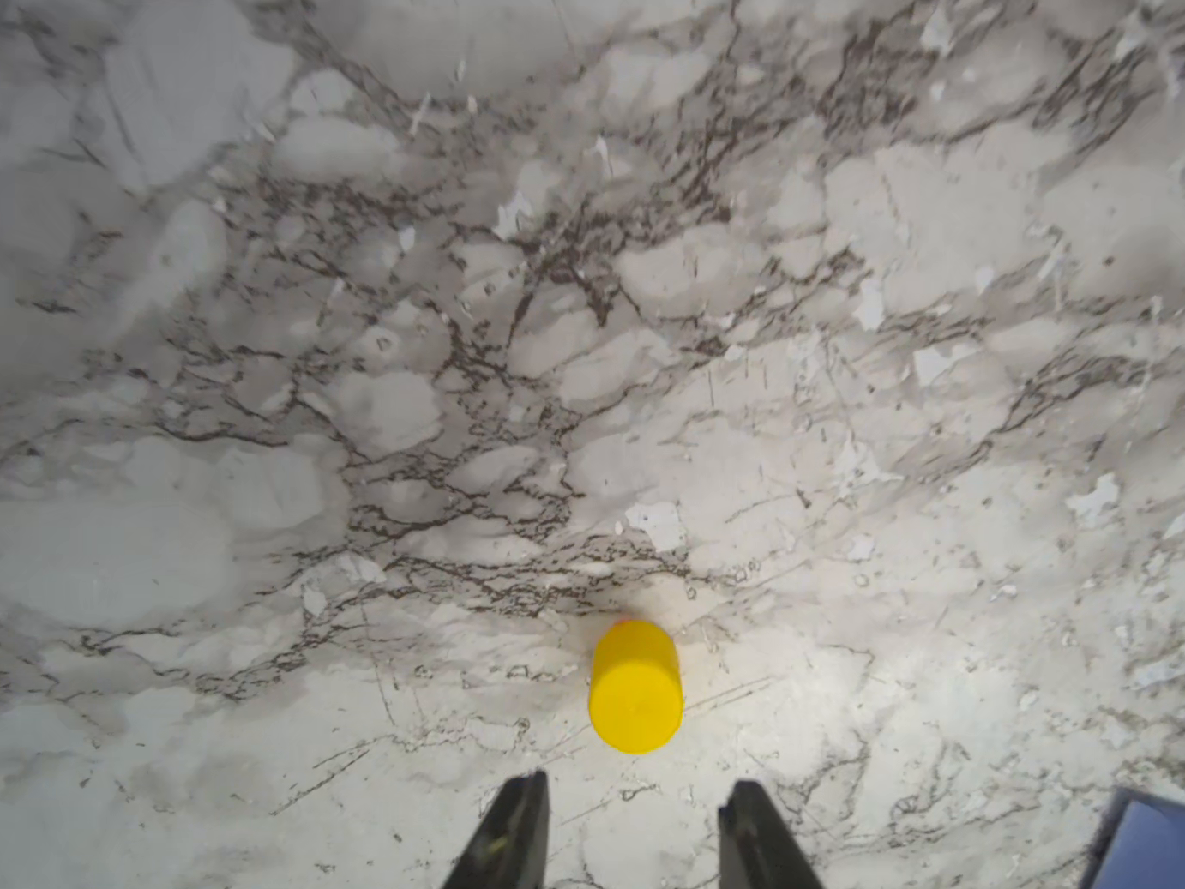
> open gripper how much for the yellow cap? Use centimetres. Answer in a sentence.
It measures about 2.4 cm.
